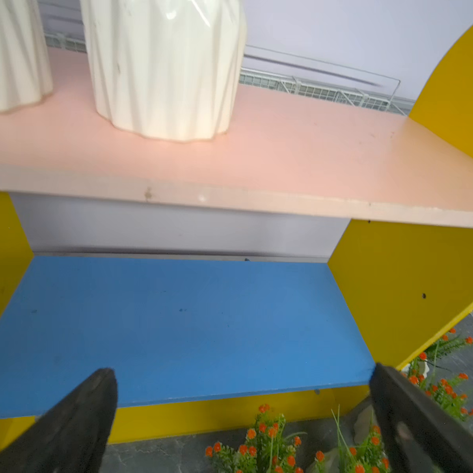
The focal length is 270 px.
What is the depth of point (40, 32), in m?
0.152
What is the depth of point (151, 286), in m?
0.399
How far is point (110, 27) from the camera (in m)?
0.131
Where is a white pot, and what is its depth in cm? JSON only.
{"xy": [165, 48], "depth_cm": 13.2}
